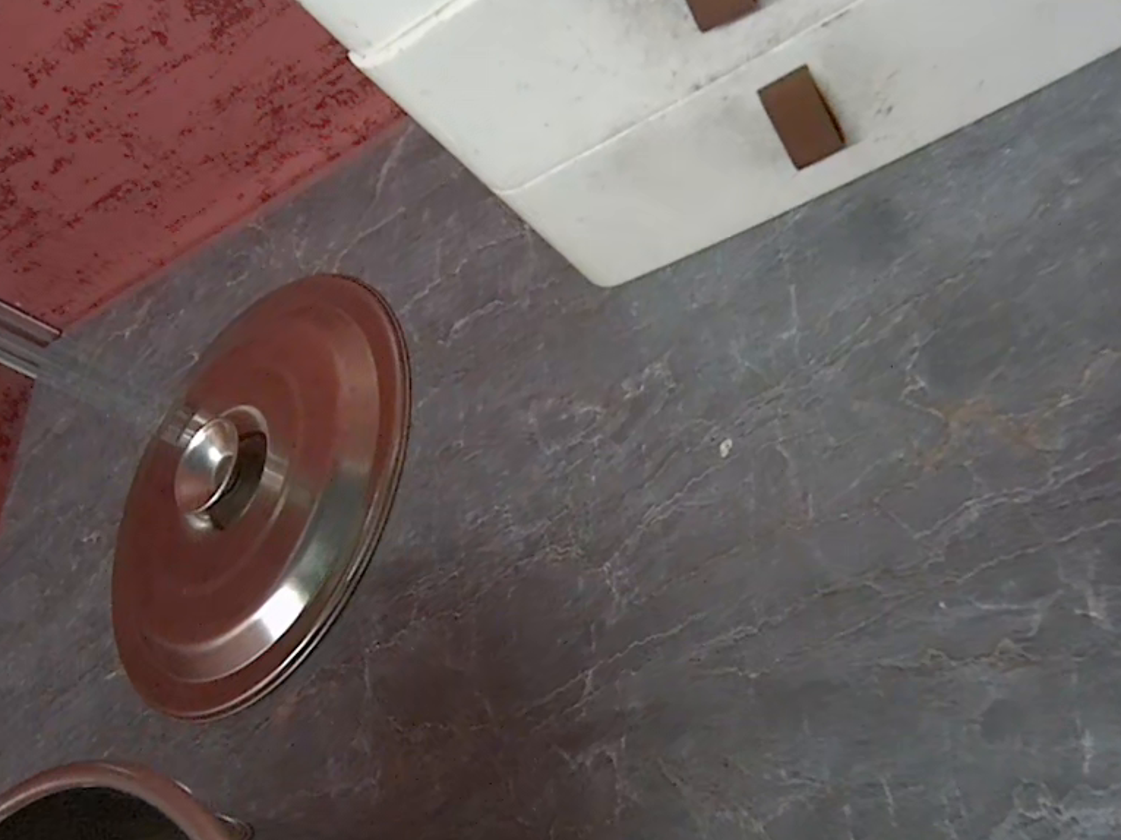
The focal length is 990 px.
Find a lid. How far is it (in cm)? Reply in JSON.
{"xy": [261, 495], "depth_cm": 56.5}
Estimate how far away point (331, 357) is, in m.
0.577
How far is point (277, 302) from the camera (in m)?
0.642
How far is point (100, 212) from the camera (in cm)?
75.6
